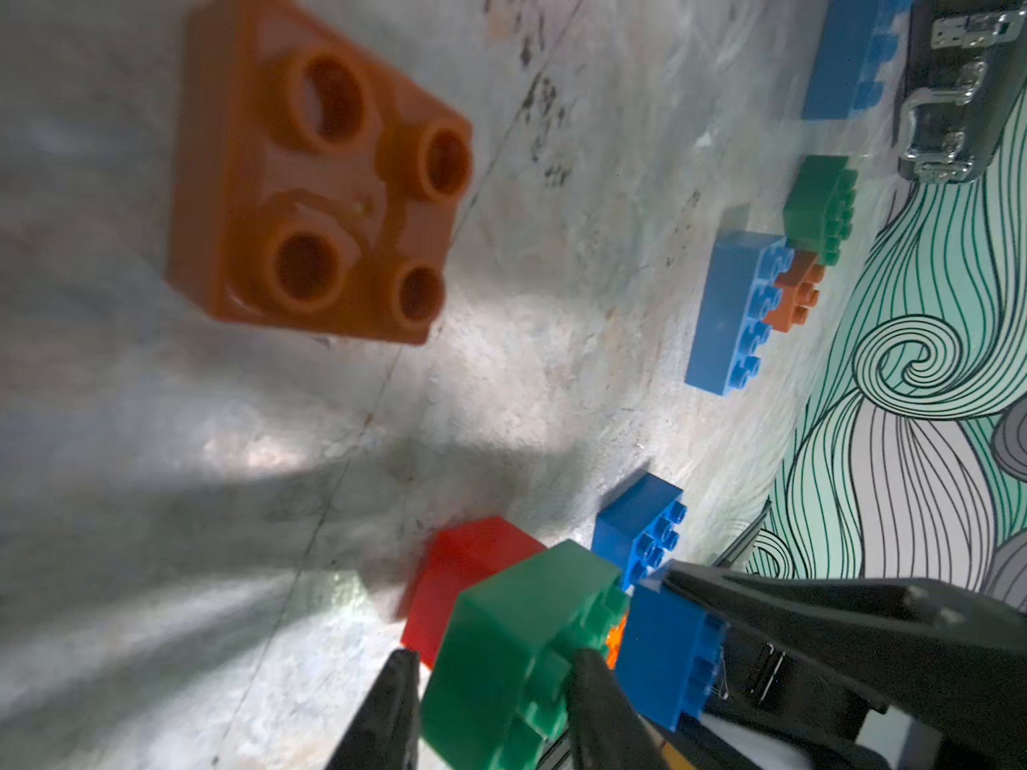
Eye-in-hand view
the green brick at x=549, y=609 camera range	0.100 m
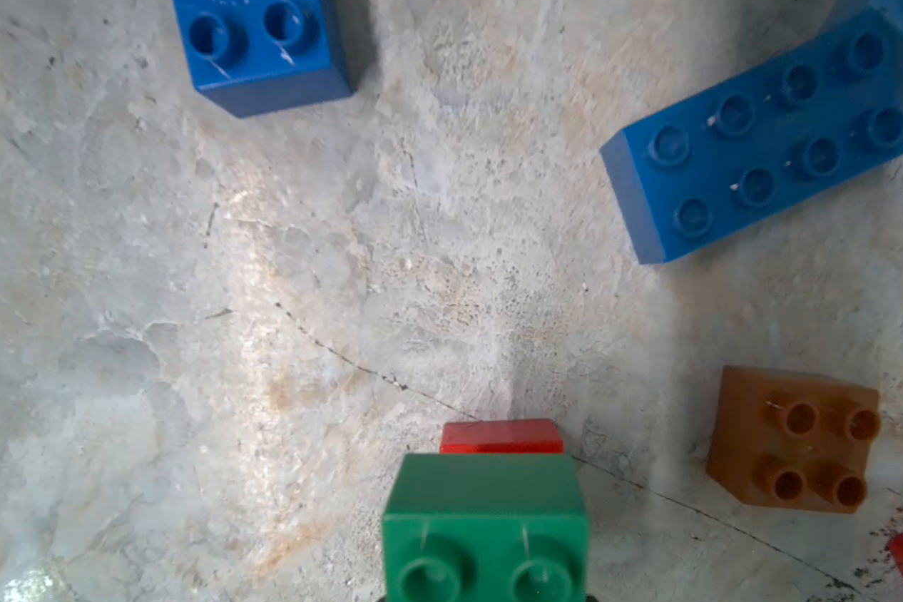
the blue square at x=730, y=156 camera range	0.114 m
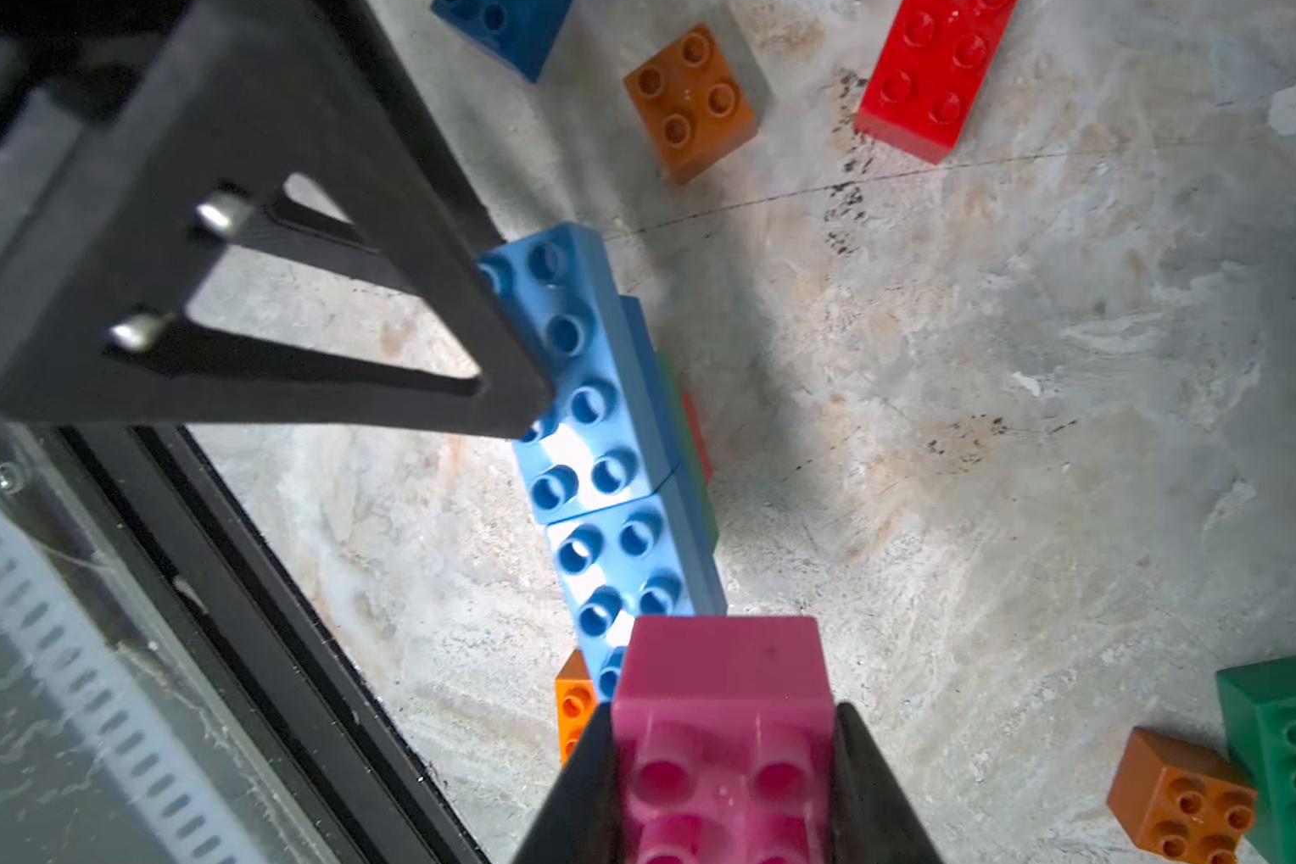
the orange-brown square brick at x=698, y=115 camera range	0.183 m
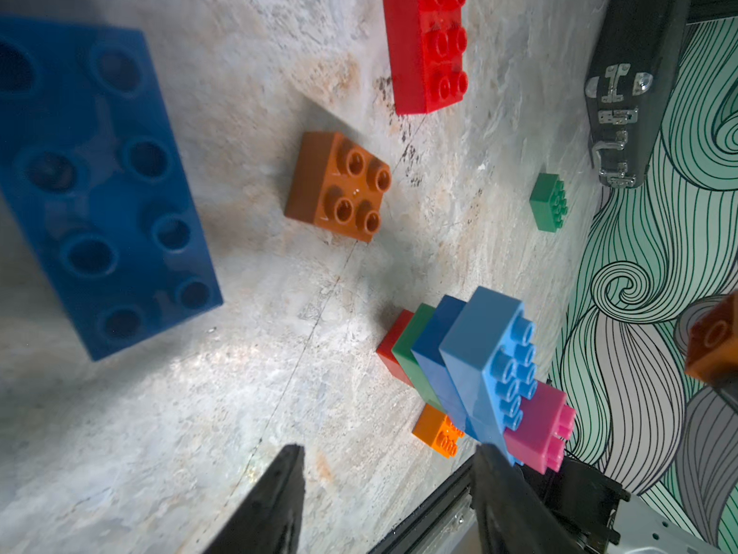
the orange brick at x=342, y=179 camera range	0.120 m
